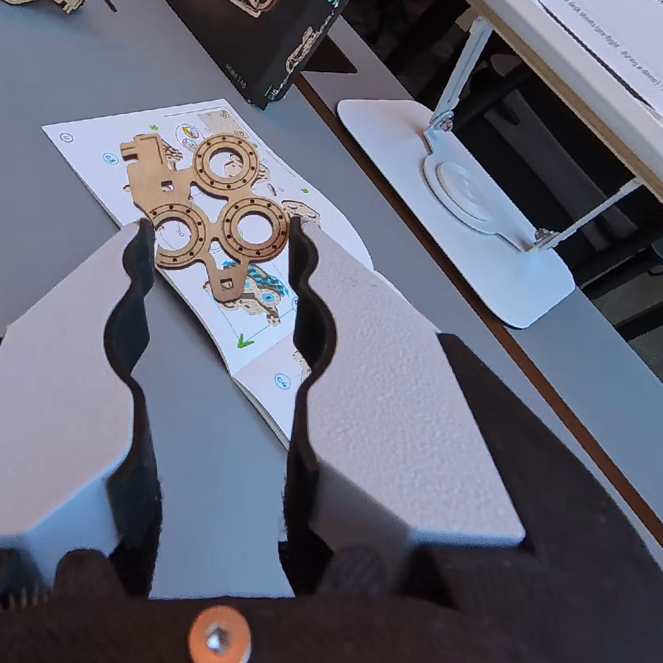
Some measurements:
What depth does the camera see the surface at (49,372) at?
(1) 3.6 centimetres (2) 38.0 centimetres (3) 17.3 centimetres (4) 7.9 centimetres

4

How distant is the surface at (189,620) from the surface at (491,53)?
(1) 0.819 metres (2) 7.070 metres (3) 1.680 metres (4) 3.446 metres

3

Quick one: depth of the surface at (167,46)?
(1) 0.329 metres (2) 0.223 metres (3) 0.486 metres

1

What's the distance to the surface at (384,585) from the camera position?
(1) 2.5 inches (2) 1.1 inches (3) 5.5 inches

1

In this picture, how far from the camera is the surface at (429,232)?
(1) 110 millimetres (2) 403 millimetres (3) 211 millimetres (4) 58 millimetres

2

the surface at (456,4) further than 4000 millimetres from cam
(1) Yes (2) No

2

